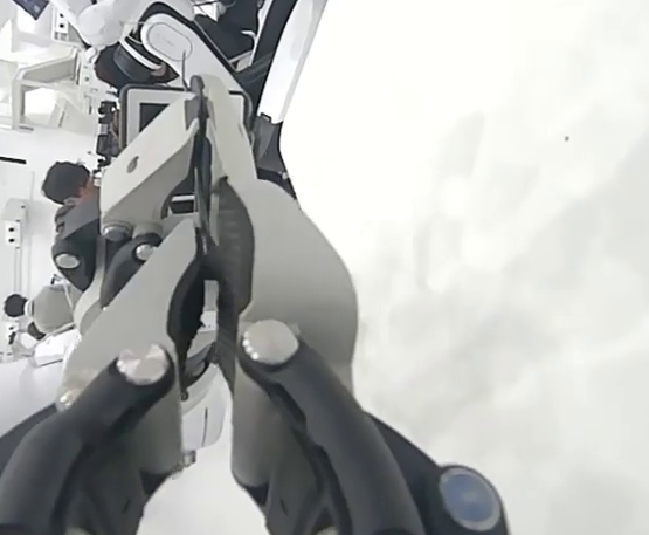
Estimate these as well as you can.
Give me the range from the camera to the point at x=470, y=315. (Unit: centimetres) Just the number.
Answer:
28.3
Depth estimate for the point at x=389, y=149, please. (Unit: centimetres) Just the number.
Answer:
36.8
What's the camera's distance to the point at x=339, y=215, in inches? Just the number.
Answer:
16.7
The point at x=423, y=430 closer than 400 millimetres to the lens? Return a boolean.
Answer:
true
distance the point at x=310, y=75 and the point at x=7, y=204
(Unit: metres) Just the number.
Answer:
5.619
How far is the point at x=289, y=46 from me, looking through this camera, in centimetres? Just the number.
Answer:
146.0
